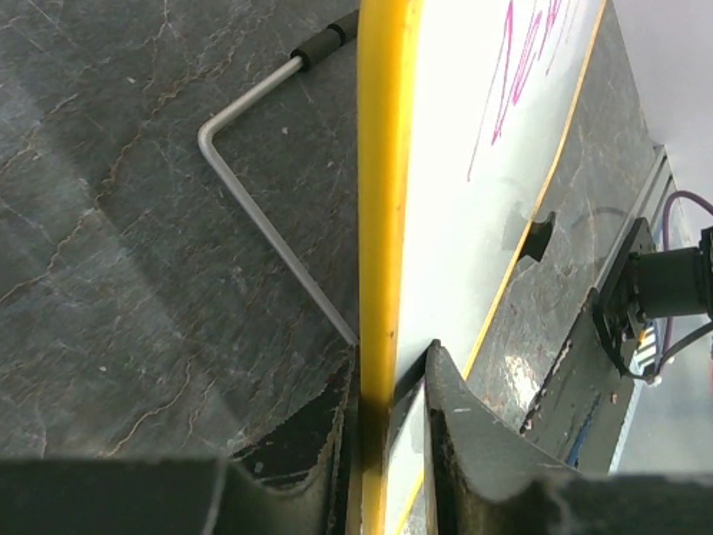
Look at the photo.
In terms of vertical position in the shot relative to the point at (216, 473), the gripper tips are further up.
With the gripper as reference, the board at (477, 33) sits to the right.
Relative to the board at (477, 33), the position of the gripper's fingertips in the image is lower.
